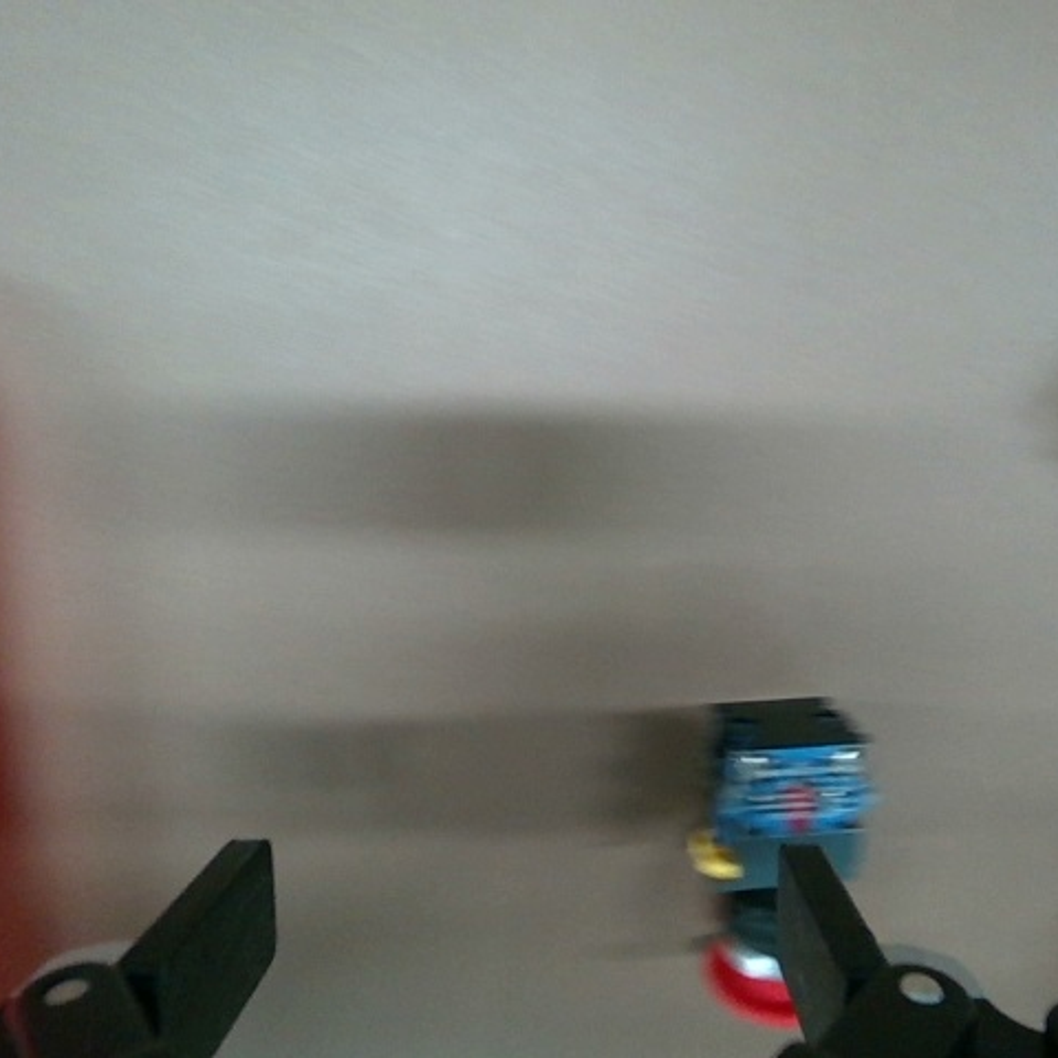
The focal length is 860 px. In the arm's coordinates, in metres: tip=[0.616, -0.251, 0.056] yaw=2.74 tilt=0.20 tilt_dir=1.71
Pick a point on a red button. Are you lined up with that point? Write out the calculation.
Red button: at (750, 988)
Going straight down, the gripper lands at: (518, 716)
Gap right in the picture: about 0.056 m
Gap up in the picture: about -0.068 m
Picture right, in the arm's axes = (cos(yaw), sin(yaw)) = (cos(2.74), sin(2.74)) = (-0.920, 0.391)
Picture up, in the arm's axes = (-sin(yaw), cos(yaw)) = (-0.391, -0.920)
Move = gap right * picture right + gap up * picture up = 0.056 * (-0.920, 0.391) + (-0.068) * (-0.391, -0.920) = (-0.025, 0.084) m
New position = tip + move = (0.616, -0.251) + (-0.025, 0.084) = (0.591, -0.167) m
Length of the move = sqrt((-0.025)^2 + 0.084^2) = 0.088 m
Lined up (within 0.02 m)? 0.088 >= 0.02, so no
